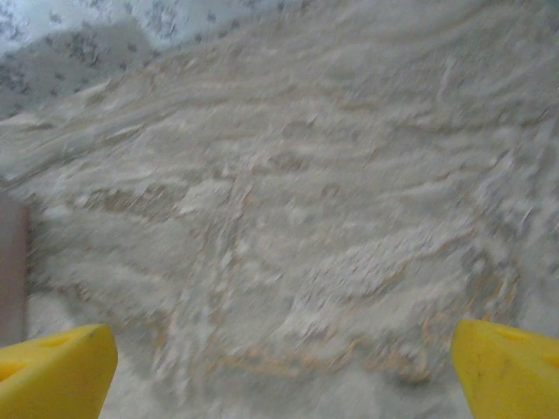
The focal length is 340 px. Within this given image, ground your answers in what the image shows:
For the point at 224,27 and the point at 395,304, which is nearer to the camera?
the point at 395,304

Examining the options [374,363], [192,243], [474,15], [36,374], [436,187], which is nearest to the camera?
[36,374]

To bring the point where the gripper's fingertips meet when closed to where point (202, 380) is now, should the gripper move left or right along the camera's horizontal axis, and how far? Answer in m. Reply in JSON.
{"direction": "left", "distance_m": 0.057}

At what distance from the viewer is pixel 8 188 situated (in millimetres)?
410

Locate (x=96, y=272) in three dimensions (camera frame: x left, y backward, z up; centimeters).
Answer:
(17.0, -31.3, -5.8)

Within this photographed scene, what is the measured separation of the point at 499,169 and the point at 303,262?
16.2cm

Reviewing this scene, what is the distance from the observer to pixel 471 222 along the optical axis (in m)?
0.241

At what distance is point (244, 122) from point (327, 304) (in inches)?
7.98

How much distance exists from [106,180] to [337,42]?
292mm

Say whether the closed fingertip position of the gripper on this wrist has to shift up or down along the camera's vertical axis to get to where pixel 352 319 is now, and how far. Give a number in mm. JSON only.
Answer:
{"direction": "down", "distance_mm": 40}

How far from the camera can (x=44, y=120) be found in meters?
0.458

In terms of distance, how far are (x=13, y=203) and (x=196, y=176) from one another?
0.676 feet

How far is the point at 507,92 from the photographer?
11.05 inches

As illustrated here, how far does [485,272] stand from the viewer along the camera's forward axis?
22.3 centimetres

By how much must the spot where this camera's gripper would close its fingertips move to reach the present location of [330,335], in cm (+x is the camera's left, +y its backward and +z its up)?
(-3.3, -13.9, -5.0)

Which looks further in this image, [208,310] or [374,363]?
[208,310]

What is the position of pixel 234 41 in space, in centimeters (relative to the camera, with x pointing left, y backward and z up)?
(5.7, -42.1, 20.9)

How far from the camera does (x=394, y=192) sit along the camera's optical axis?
268 millimetres

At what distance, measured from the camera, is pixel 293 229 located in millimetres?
278

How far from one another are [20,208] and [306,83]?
0.335m

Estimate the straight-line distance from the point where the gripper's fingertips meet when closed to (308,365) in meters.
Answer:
0.151

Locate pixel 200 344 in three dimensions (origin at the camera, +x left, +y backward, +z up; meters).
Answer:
(0.060, -0.254, -0.101)

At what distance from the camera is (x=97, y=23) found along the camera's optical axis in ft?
1.376

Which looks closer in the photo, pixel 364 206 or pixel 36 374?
pixel 36 374

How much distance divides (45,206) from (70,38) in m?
0.221

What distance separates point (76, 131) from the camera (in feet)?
1.397

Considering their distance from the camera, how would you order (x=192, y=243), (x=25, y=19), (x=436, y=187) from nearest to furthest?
(x=436, y=187) < (x=192, y=243) < (x=25, y=19)
